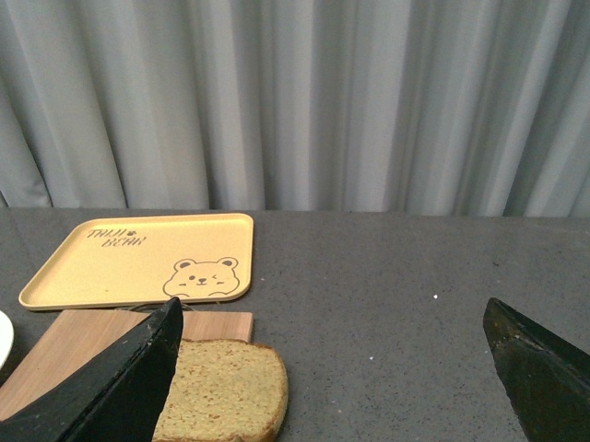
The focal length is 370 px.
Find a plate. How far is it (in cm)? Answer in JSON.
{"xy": [148, 260], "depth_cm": 57.0}
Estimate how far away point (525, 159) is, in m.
0.68
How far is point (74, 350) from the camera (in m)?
0.40
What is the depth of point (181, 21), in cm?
57.2
